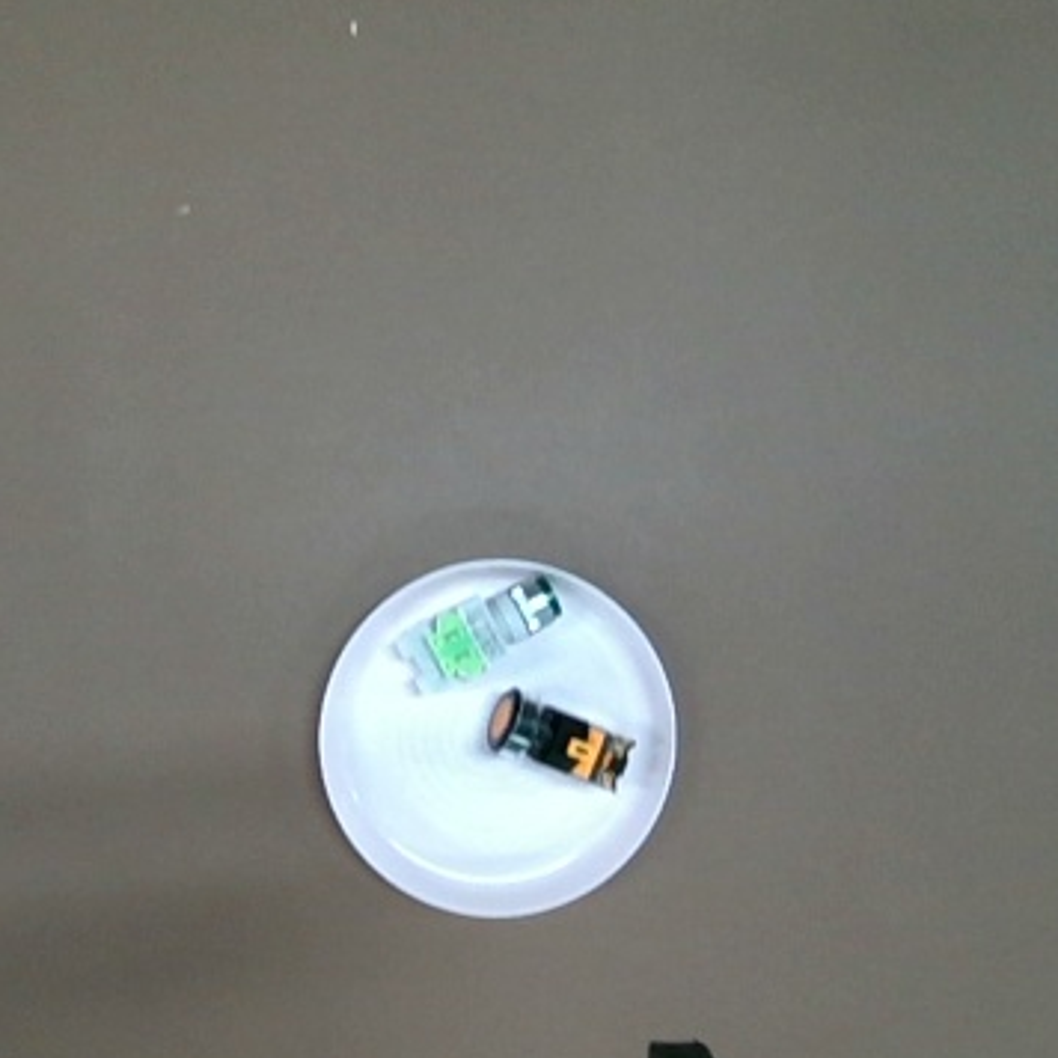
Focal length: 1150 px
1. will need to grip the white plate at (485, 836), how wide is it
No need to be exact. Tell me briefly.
The width across the white plate at (485, 836) works out to 0.18 m.
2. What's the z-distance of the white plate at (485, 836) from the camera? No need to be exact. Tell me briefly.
From the lens, the white plate at (485, 836) is about 0.61 m away.
